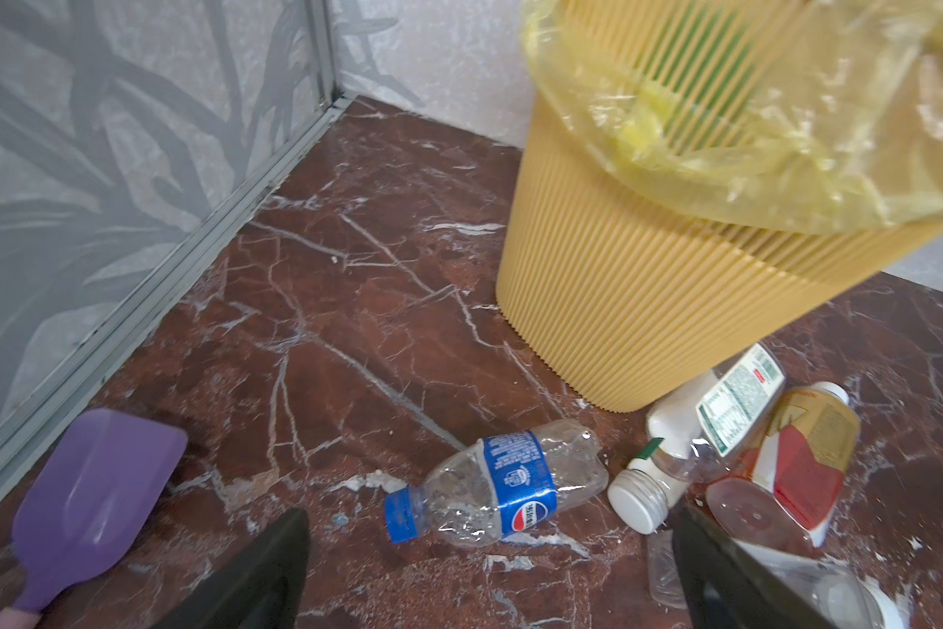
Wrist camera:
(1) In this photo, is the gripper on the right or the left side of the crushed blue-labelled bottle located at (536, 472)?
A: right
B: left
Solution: B
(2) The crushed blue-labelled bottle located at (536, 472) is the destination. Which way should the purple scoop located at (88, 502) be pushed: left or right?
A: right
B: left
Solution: A
